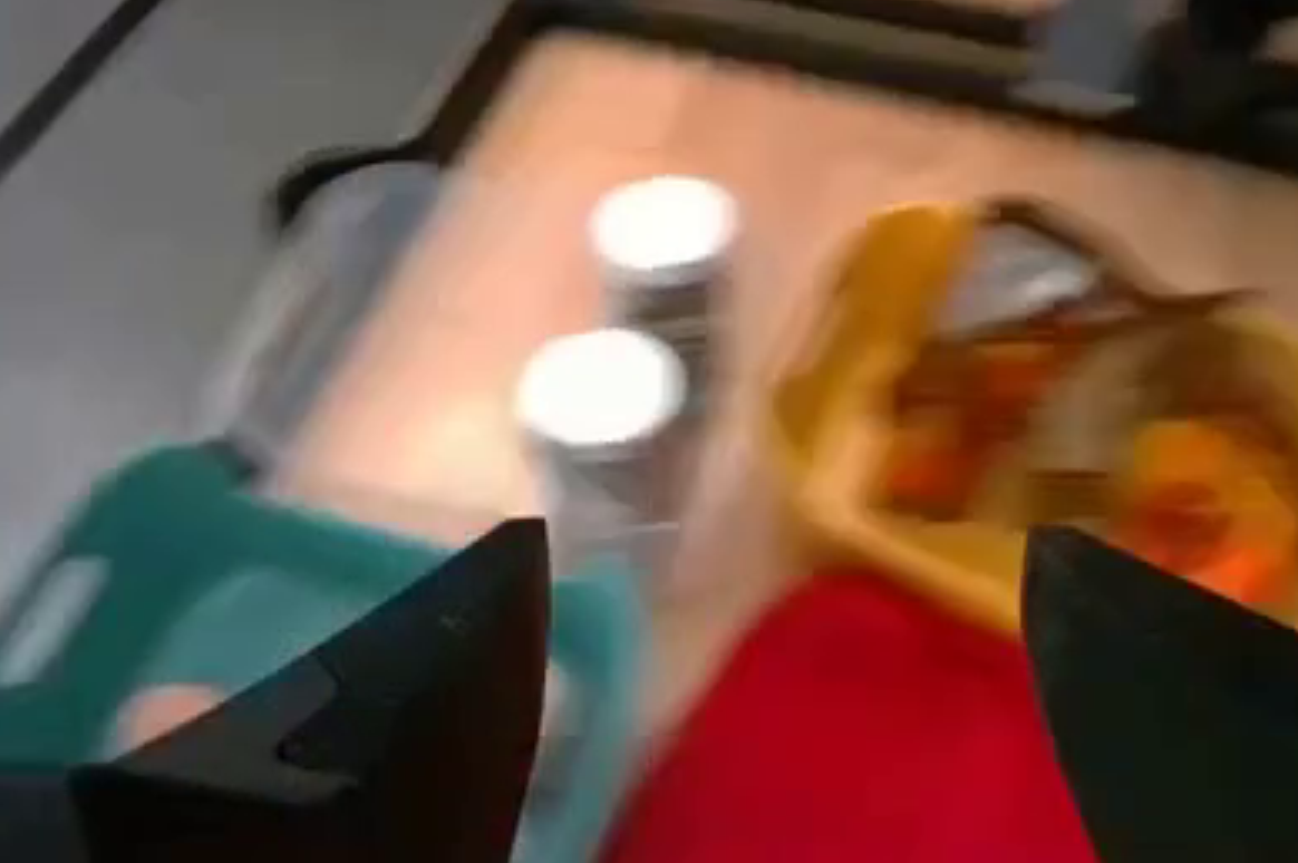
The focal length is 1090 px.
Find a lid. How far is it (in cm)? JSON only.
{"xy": [664, 219], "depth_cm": 39.5}
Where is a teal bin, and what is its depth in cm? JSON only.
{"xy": [195, 580], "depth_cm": 41.4}
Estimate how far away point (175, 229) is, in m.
1.779
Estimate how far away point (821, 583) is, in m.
0.416
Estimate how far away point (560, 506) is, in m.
0.389
